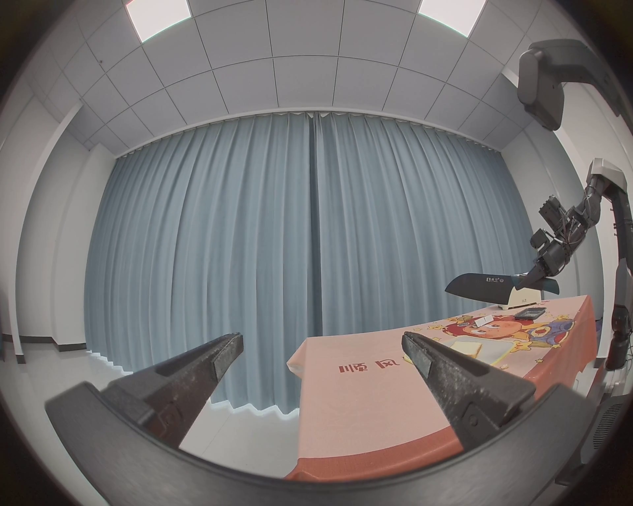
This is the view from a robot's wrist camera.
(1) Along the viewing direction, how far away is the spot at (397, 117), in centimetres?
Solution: 168.0 centimetres
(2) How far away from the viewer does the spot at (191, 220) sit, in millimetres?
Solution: 1229 millimetres
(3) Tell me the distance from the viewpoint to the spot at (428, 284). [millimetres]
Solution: 1238 millimetres
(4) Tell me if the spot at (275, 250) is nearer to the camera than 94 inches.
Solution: yes
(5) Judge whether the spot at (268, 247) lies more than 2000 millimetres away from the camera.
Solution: no
